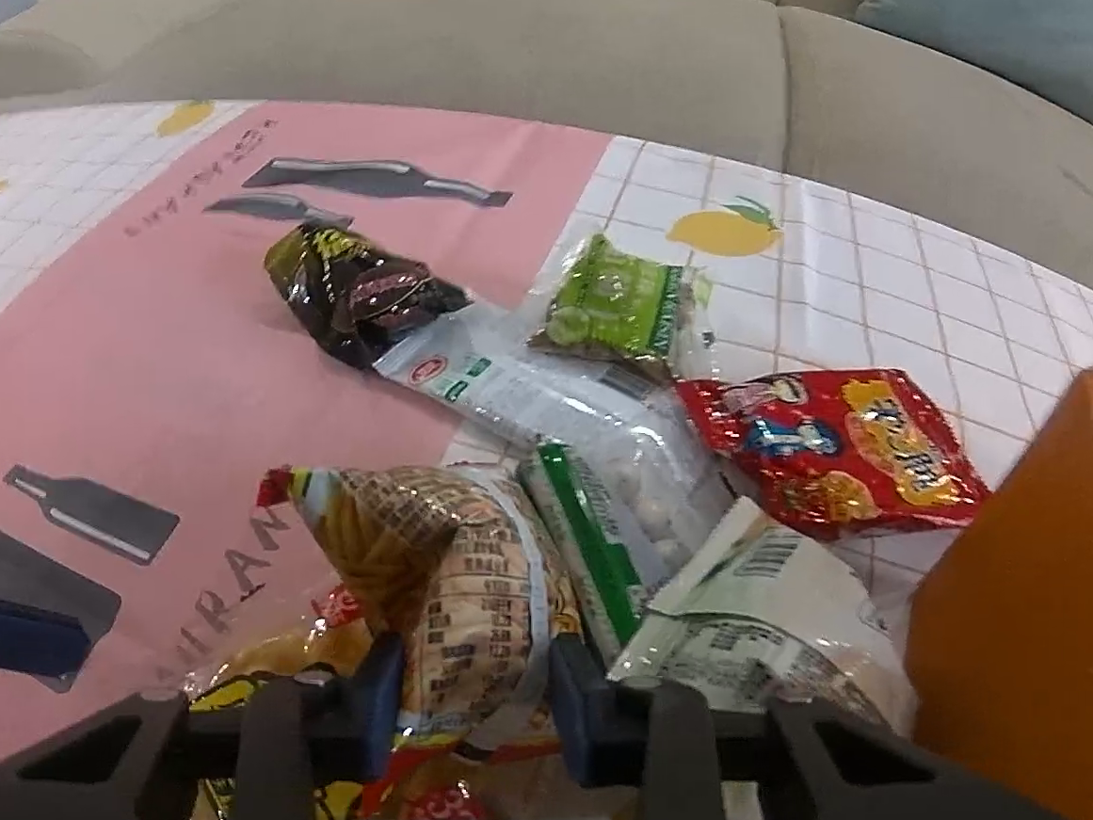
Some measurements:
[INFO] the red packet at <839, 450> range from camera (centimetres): 22.9
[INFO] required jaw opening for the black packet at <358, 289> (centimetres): 5.2
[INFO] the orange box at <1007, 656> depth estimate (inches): 5.3
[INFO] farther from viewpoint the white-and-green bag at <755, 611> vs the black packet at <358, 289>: black packet
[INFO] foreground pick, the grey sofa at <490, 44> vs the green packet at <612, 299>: green packet
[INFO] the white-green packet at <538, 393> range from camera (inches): 10.6
